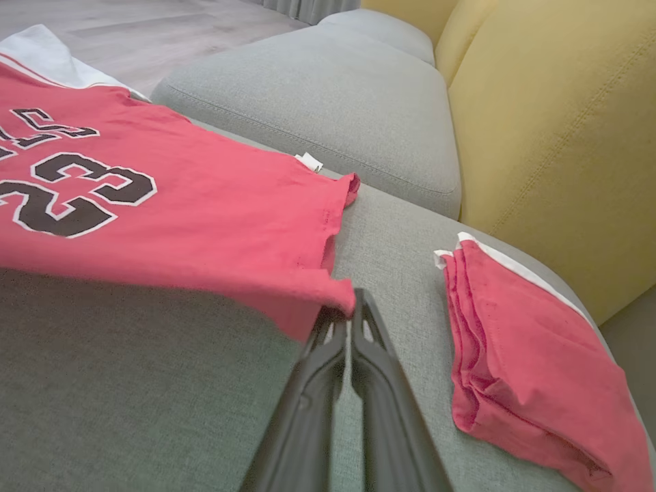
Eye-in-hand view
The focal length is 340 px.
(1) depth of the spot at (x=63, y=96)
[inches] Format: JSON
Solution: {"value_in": 12.8}
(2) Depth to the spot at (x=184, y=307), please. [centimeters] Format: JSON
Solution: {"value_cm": 19.5}
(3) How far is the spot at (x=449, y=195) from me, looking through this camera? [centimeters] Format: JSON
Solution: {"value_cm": 55.7}
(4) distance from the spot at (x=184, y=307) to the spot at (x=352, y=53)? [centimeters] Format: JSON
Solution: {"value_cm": 92.2}
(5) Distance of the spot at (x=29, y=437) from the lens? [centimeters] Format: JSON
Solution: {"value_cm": 13.4}
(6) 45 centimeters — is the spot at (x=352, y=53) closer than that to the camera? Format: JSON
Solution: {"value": false}
